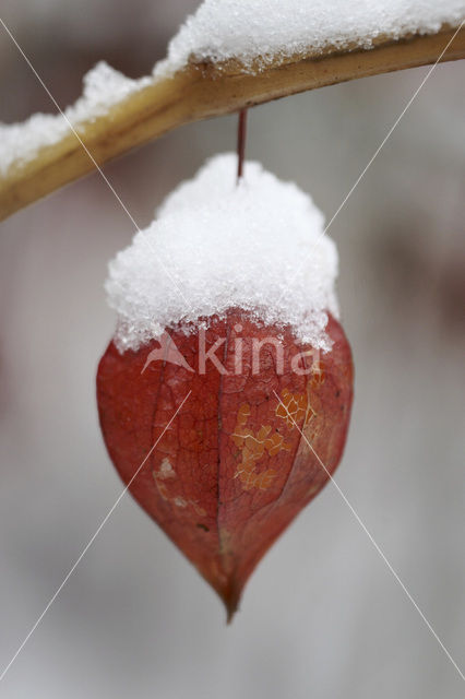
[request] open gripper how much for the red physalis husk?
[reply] Close to 0.040 meters.
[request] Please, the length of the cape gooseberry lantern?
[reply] I'd put the cape gooseberry lantern at 0.074 meters.
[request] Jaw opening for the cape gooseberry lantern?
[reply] Somewhere near 0.040 meters.
